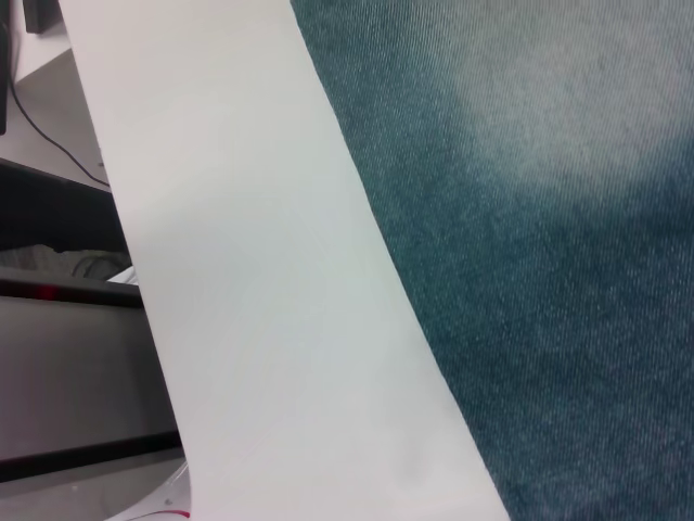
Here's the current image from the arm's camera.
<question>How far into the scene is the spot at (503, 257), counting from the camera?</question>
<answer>~21.1 centimeters</answer>
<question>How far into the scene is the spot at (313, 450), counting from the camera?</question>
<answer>~23.1 centimeters</answer>
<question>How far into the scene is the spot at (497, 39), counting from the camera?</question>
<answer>~21.9 centimeters</answer>
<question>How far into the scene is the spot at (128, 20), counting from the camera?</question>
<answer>~29.4 centimeters</answer>
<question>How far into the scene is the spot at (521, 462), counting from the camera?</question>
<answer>~20.2 centimeters</answer>
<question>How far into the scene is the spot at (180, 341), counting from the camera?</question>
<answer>~26.1 centimeters</answer>
